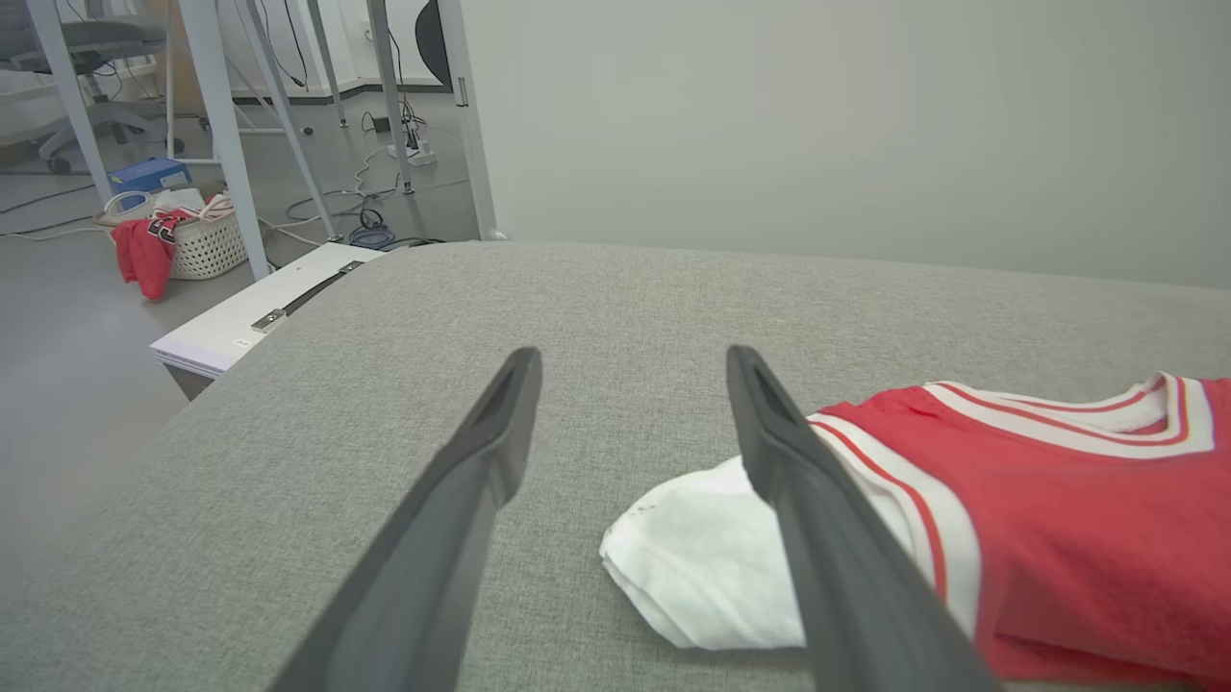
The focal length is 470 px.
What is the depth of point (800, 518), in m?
0.070
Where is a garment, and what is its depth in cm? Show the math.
Pixel: (142, 236)
Edge pixels: (111, 232), (172, 257)
Size in the image = sqrt((172 - 111)**2 + (257 - 232)**2) = 66 px
True size ~ 14.1 cm
Depth = focal length * true size / size in the image = 470 * 14.1 / 66 = 100.4 cm
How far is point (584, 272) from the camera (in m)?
0.384
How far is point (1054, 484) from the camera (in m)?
0.147
